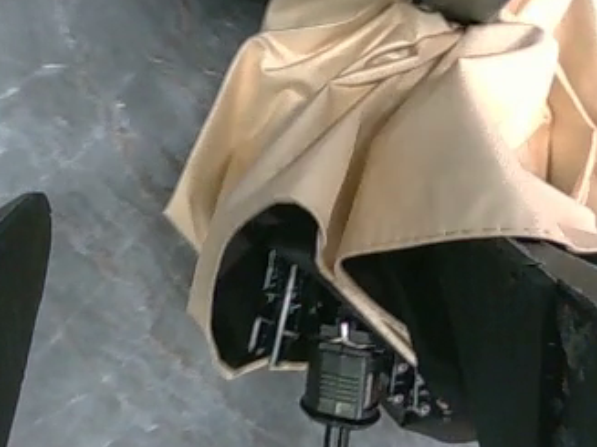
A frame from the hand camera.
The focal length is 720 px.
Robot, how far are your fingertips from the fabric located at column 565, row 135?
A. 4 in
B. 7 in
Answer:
A.
